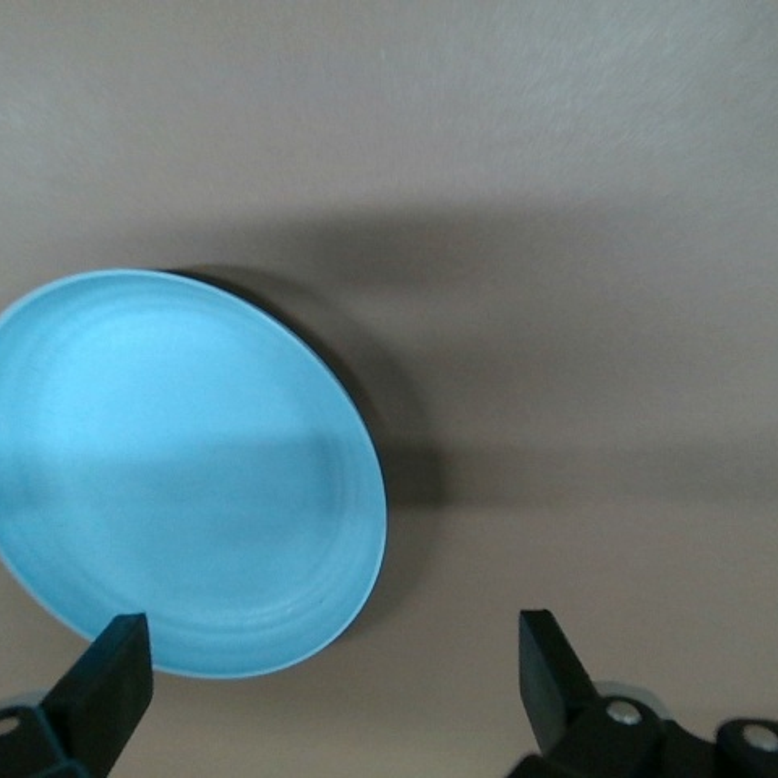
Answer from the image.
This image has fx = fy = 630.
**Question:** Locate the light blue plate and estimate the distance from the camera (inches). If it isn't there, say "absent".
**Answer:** (172, 470), 12 inches

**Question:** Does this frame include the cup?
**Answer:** No.

